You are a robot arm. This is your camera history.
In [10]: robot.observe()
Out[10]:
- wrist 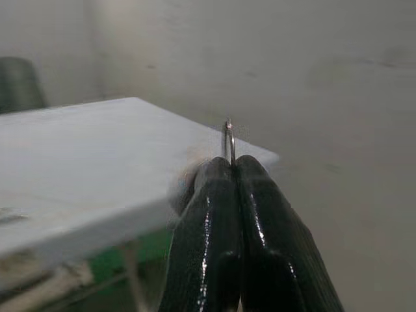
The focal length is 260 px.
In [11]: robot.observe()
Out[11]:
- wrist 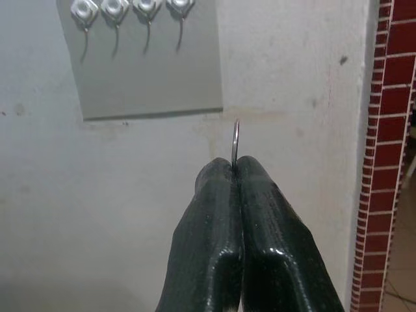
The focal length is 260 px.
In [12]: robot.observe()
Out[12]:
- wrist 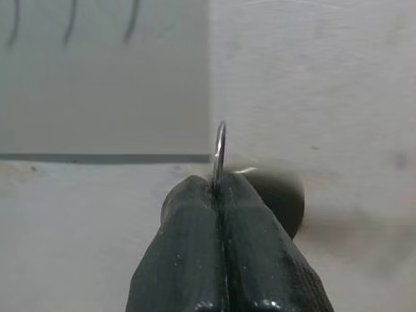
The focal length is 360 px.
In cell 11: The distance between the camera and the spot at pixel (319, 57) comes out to 48.3 cm.
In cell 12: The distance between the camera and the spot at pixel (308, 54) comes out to 32.5 cm.
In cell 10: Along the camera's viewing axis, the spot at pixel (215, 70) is 73.3 cm out.
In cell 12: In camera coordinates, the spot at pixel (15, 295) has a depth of 44.0 cm.
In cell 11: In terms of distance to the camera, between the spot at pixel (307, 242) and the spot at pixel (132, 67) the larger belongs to the spot at pixel (132, 67).
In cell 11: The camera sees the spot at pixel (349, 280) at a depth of 63.0 cm.
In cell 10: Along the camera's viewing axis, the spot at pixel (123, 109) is 79.4 cm out.
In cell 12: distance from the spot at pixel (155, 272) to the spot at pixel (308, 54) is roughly 30.1 cm
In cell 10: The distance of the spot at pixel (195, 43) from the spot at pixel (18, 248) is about 66.7 cm.
